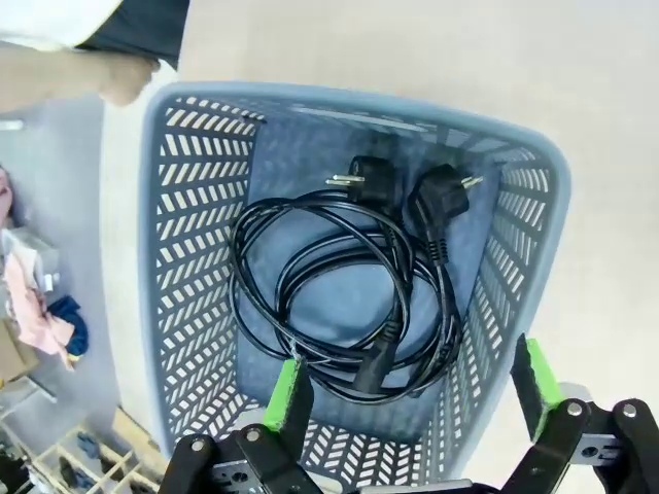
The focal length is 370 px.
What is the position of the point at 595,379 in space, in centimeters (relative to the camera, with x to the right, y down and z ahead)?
(24.4, 11.6, 26.8)

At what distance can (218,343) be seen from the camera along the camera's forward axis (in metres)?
0.33

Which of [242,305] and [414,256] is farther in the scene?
[242,305]

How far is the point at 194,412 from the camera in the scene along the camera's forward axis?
1.001 ft

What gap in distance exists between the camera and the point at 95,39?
313 millimetres

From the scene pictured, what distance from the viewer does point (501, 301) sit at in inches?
7.72

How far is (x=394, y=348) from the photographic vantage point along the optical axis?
29.0 cm

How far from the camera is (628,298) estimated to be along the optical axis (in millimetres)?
244

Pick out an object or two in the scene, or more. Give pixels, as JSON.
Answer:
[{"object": "cables", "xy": [396, 283]}]

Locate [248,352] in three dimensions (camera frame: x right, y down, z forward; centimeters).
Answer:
(-8.2, 10.0, 36.1)

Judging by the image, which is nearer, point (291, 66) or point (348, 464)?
point (291, 66)

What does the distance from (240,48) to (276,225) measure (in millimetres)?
162

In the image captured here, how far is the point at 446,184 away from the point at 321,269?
122 mm

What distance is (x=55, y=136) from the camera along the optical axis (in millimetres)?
1543

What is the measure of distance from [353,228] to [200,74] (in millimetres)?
205

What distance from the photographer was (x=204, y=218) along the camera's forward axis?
0.26 m

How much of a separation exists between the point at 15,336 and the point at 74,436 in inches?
34.44

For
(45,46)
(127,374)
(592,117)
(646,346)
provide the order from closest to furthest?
(592,117) → (646,346) → (45,46) → (127,374)
